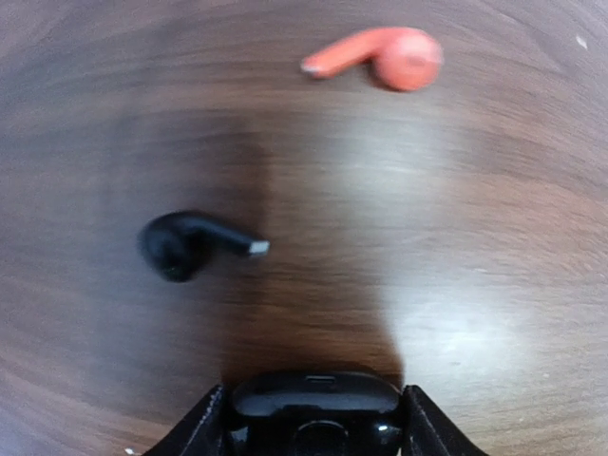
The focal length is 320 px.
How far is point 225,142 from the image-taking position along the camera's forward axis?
0.082 m

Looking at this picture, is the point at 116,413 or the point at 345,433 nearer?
the point at 345,433

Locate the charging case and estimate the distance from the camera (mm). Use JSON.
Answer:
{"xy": [313, 397], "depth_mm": 76}

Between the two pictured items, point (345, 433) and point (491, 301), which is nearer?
point (345, 433)

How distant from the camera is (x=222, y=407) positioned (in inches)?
3.10

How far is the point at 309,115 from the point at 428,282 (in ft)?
0.196

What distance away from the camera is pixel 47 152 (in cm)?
7.9

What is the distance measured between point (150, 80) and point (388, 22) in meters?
0.071

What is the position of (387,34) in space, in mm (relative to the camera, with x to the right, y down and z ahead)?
(19, -52, 70)

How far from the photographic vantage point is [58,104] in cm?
7.6

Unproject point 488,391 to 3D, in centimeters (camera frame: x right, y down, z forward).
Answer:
(6.9, 6.0, 10.2)

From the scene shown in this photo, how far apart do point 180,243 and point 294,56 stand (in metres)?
0.059

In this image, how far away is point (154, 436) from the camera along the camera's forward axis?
0.331 feet

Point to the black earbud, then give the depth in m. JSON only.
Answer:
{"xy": [185, 245], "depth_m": 0.079}

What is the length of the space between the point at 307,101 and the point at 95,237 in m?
0.076

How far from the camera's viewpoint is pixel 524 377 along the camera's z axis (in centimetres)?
10.2

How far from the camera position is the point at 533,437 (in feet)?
0.366

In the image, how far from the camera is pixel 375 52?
7.3cm
